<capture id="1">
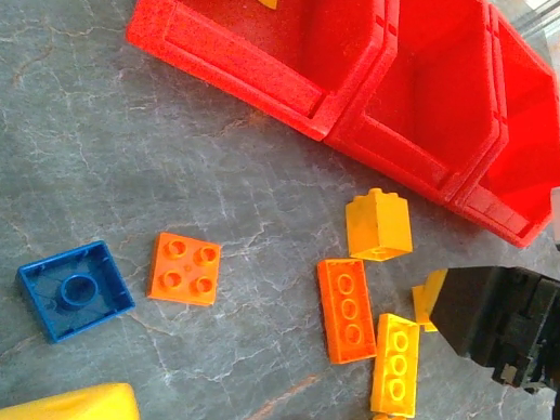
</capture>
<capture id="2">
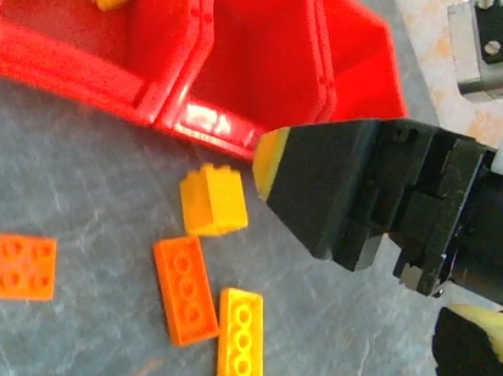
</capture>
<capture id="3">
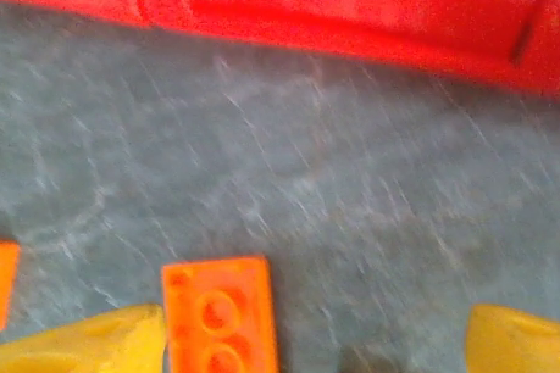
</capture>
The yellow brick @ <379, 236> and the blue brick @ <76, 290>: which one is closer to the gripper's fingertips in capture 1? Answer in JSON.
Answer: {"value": "blue brick"}
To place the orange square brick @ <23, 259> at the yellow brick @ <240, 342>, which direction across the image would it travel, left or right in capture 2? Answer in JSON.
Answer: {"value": "right"}
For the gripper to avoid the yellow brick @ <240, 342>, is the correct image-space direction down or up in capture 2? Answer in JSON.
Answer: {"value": "up"}
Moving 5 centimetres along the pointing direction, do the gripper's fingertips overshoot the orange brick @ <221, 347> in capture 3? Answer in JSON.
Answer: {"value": true}
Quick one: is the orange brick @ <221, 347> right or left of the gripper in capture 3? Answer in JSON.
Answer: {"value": "left"}
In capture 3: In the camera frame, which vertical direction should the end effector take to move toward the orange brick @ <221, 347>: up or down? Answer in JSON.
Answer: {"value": "down"}
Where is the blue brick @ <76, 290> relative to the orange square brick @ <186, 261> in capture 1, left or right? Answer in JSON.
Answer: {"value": "left"}
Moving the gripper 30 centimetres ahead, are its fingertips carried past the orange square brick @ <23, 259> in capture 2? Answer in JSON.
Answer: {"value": true}
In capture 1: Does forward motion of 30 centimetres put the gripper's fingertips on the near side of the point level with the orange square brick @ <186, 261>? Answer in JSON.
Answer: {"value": false}
